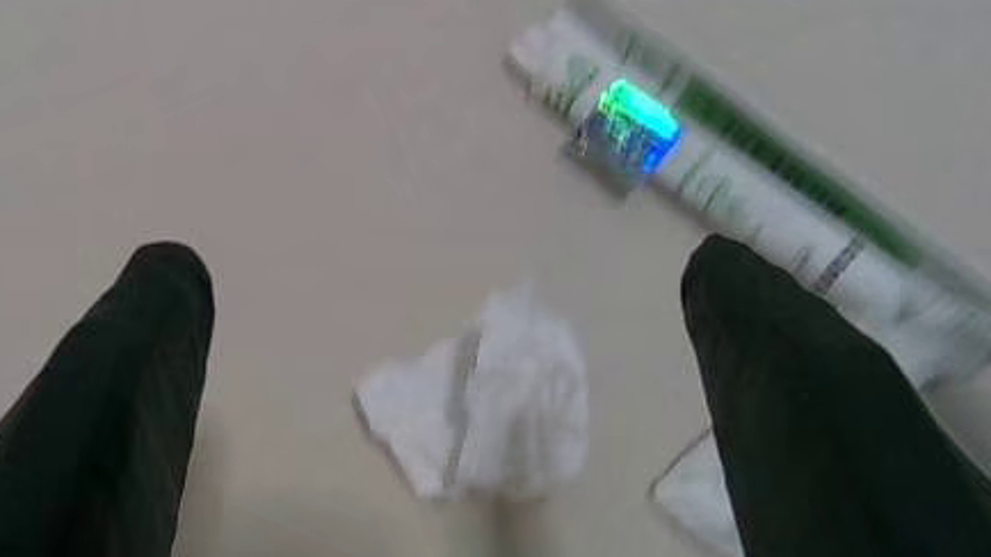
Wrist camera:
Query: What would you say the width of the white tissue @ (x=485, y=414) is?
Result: 0.052 meters
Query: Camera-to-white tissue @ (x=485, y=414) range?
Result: 0.221 meters
